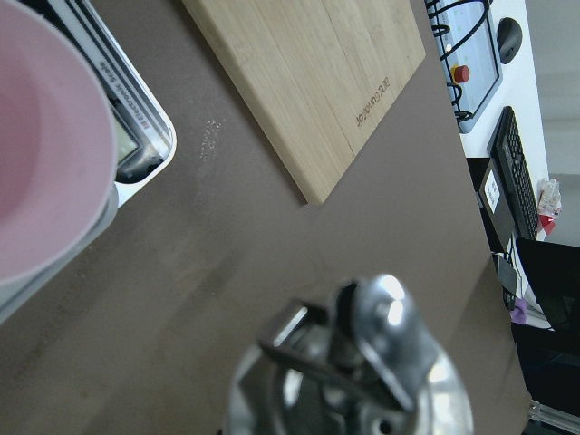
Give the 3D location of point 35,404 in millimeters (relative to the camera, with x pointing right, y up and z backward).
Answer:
(-142, -105, -232)

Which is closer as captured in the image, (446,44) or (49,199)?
(49,199)

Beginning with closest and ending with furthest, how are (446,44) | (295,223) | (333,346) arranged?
1. (333,346)
2. (295,223)
3. (446,44)

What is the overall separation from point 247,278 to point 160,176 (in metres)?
0.110

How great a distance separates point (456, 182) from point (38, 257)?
0.578 m

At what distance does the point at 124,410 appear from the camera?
0.270 metres

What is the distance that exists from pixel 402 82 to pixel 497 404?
2.430 feet

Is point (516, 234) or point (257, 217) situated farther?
point (516, 234)

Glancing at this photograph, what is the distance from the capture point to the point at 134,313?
0.883ft

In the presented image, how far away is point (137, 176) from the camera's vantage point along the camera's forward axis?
9.46 inches

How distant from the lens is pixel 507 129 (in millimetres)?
972

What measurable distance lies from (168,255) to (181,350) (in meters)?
0.071

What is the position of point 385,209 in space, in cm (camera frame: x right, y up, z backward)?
(10.7, 0.7, -47.4)

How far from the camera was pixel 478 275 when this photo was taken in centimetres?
70.1

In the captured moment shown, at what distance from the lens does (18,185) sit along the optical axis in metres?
0.160

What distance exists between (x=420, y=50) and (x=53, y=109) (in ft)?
1.367

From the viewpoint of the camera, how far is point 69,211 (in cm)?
13.3

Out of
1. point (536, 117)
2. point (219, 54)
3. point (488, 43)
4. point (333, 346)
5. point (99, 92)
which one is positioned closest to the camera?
point (99, 92)

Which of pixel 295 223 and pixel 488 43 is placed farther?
pixel 488 43

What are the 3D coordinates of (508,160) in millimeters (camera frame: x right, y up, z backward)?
(512, 130, -985)

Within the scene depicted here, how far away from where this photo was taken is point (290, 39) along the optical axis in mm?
321

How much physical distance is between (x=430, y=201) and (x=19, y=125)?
48.9 cm

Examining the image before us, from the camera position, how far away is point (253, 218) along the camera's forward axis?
13.13 inches
